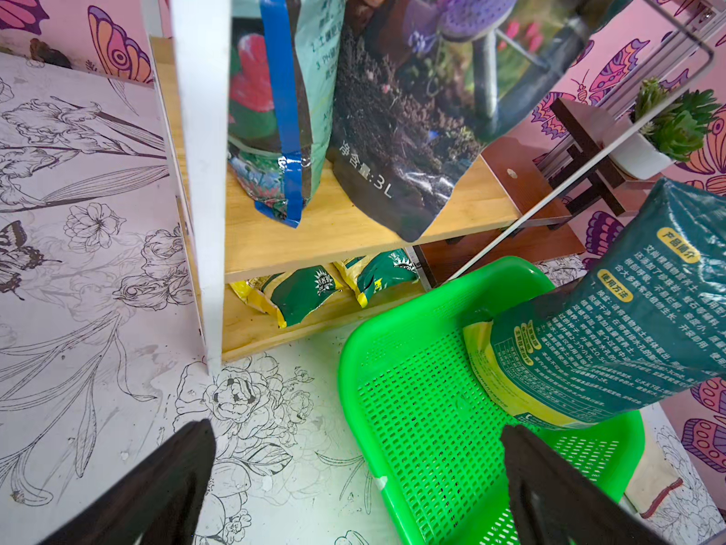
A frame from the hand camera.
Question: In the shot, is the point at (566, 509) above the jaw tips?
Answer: no

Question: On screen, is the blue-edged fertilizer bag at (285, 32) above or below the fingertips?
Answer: above

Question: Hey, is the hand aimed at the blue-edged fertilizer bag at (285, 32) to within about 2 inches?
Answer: no

